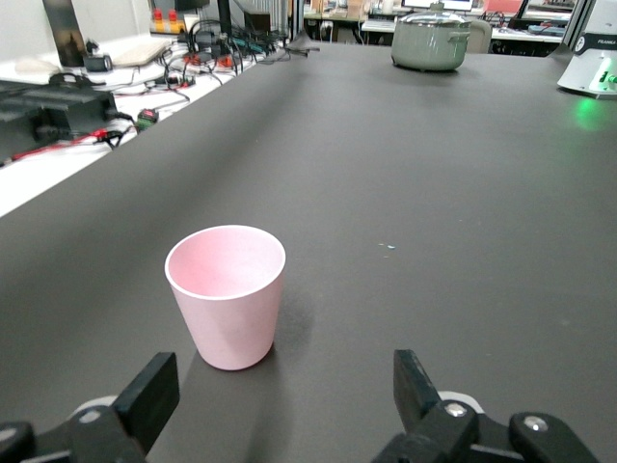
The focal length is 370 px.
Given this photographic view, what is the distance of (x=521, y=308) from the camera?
1.080 ft

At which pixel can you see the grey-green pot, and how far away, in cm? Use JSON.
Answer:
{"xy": [431, 43], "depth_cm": 115.5}

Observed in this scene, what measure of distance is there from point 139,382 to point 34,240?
0.35 m

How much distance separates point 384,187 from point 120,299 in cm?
35.0

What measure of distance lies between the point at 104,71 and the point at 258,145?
2.461 ft

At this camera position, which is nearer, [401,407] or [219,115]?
[401,407]

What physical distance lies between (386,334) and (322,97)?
2.401 ft

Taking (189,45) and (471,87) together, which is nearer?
(471,87)

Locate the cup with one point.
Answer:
(229,294)

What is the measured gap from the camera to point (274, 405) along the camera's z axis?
0.25 metres

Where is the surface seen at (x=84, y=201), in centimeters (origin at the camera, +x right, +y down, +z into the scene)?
(-27.9, -4.2, 45.6)

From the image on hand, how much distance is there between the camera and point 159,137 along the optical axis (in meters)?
0.64

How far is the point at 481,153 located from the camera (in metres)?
0.64

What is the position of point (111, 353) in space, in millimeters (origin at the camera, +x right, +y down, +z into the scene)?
(-149, 88, 276)

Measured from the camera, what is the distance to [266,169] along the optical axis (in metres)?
0.55

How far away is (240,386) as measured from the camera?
0.847 feet

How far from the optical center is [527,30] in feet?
8.82

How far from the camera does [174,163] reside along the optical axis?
0.55 m

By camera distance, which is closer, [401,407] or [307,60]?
[401,407]
